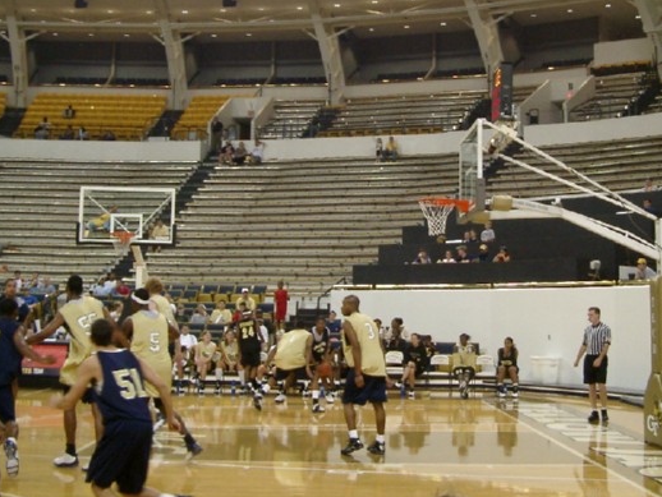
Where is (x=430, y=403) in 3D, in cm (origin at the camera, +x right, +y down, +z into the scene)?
(171, 266, 1639)

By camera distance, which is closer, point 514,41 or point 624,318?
point 624,318

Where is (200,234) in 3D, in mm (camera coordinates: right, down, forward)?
(-3782, -415, 27478)

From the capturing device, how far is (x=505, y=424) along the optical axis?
12.9 metres

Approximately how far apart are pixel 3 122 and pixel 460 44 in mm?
17080

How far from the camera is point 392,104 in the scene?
3309 cm

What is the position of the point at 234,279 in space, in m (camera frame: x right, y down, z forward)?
(-2.52, 0.80, 24.94)

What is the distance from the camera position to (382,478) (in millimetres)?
8406

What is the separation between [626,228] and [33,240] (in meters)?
17.1

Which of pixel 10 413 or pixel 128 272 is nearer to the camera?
pixel 10 413

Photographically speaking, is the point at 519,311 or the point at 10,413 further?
the point at 519,311

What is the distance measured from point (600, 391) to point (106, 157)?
2307 centimetres

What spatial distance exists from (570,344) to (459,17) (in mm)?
17356

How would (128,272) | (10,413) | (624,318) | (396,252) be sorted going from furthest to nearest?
1. (128,272)
2. (396,252)
3. (624,318)
4. (10,413)

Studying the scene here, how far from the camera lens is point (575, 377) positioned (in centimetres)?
1813

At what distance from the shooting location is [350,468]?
8998 mm

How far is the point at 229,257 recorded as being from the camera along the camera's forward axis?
2600cm

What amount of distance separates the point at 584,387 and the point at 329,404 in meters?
5.17

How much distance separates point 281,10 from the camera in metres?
33.2

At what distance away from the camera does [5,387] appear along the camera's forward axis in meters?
7.53

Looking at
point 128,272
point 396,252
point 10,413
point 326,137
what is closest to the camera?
point 10,413

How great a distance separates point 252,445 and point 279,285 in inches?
421

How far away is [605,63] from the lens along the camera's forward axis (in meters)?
30.8
